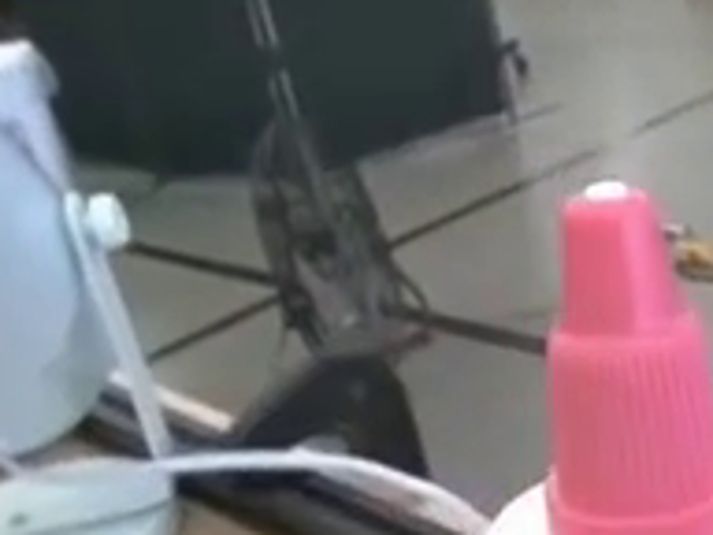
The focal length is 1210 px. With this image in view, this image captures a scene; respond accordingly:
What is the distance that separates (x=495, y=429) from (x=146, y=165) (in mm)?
2236

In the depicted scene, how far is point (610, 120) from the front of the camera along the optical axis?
3.905m

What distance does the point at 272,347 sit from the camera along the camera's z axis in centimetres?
281.6

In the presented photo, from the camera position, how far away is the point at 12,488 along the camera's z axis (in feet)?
1.491

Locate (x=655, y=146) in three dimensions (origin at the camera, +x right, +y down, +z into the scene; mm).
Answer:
(916, -370, 3687)

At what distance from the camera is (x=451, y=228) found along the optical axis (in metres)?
3.472

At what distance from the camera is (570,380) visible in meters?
0.083

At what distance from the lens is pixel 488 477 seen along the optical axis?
83.45 inches

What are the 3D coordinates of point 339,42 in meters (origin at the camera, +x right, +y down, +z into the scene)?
(-0.033, -0.686, 3.956)

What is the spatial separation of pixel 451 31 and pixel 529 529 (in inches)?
159.88

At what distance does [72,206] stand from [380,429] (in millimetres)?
127

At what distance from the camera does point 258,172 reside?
2.577 m

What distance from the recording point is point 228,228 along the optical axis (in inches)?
147.08

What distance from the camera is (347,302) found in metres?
2.608

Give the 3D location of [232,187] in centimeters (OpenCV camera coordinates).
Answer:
(-38.2, -24.5, 411.0)
